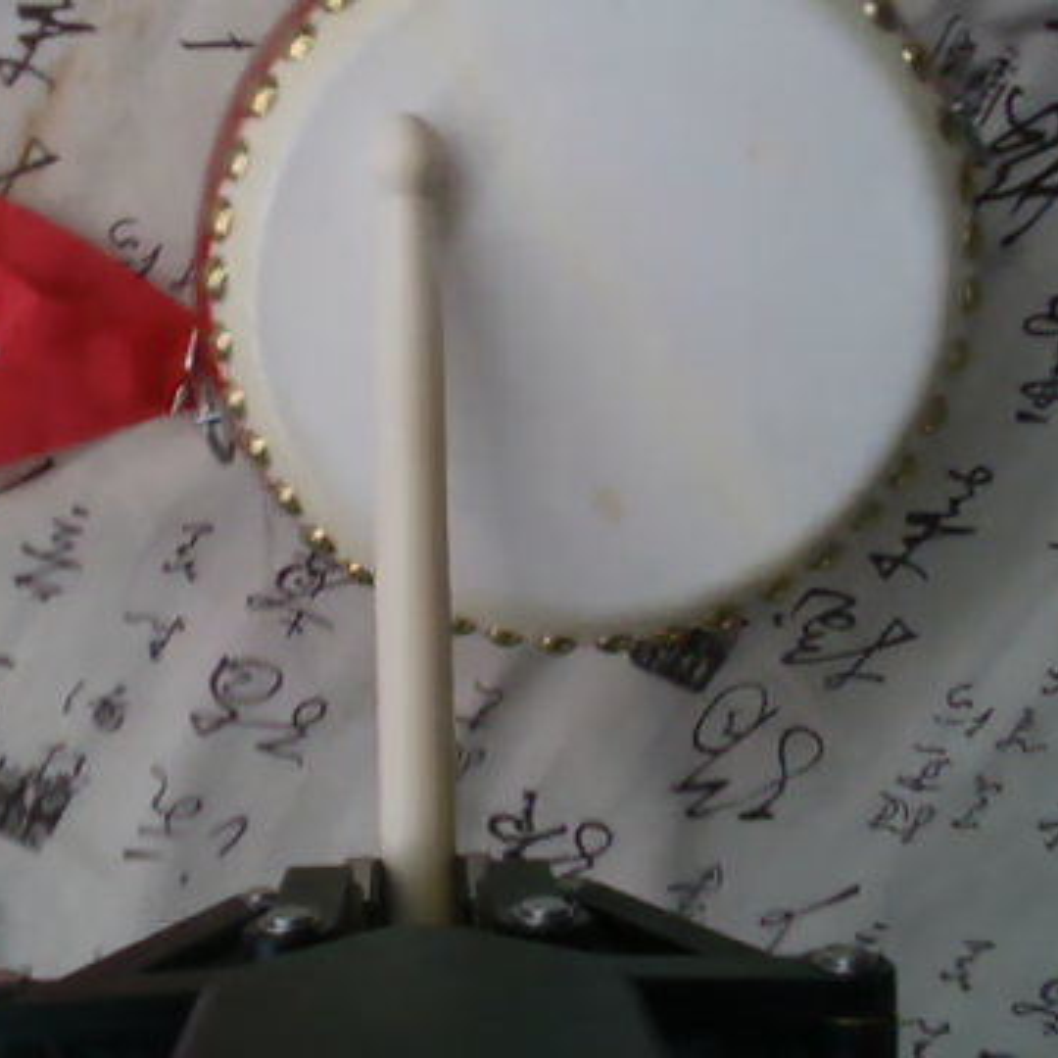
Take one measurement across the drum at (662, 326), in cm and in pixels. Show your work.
Real size ≈ 16.0 cm
Edge pixels: (207, 326), (959, 326)
Apparent size = 959 - 207 = 752 px
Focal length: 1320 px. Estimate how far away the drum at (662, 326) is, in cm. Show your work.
Distance = focal length · real size / apparent size = 1320 · 16.0 / 752 = 28.1 cm
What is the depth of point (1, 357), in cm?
39.6
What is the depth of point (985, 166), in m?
0.38
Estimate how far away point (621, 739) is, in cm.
43.5
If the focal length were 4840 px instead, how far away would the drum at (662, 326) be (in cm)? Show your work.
Distance = focal length · real size / apparent size = 4840 · 16.0 / 752 = 103.0 cm
